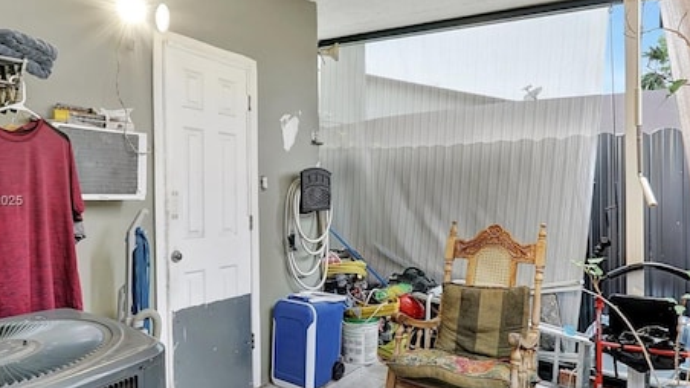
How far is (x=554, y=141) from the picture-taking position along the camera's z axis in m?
3.94

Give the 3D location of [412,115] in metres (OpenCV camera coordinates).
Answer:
(0.68, -0.80, 4.65)

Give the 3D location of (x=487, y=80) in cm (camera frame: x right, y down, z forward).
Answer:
(131, -105, 428)

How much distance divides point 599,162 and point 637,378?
1.80 meters

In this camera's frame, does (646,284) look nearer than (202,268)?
No

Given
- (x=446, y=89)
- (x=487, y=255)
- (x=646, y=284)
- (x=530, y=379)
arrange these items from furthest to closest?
(x=446, y=89)
(x=646, y=284)
(x=487, y=255)
(x=530, y=379)

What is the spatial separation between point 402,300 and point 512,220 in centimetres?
121

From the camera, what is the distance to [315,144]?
3.80 m

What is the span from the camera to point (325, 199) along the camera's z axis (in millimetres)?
3696

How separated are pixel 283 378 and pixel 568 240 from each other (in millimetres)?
2553

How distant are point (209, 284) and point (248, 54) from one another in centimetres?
160

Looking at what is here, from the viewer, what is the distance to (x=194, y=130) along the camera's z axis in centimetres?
272

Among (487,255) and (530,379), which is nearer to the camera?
(530,379)

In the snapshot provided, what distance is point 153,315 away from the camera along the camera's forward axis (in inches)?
71.2

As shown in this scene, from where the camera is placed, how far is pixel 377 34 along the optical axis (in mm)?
4777

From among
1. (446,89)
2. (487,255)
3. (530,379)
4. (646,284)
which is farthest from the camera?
(446,89)

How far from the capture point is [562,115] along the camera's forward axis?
391 centimetres

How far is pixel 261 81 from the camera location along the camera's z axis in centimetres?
326

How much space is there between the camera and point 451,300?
2.81m

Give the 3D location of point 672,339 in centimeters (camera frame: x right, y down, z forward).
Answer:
(181, 81, 261)

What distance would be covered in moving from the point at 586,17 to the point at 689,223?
1.82 meters

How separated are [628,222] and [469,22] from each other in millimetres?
2281

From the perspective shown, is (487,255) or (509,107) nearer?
(487,255)
